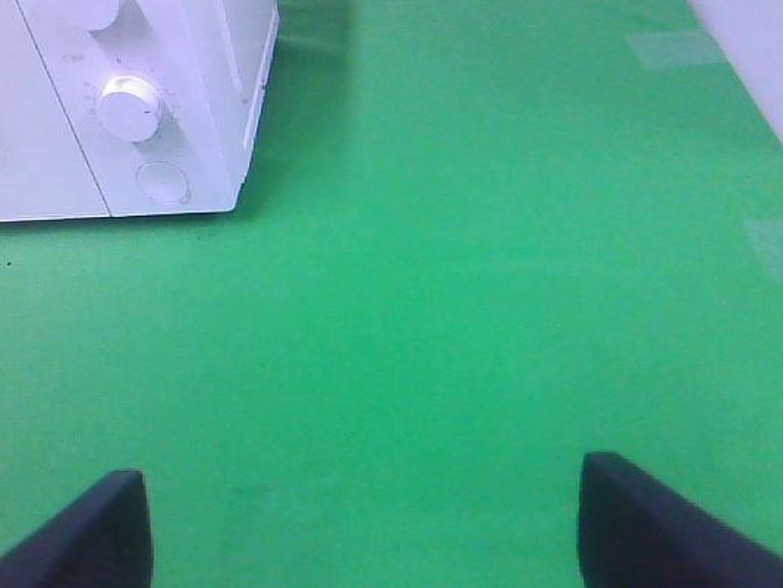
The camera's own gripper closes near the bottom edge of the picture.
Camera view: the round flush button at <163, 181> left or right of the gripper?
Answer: Left.
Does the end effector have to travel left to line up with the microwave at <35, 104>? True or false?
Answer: True.
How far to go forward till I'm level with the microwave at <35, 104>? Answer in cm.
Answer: Roughly 38.6 centimetres.
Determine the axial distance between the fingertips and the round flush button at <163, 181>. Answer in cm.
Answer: Roughly 40.8 centimetres.
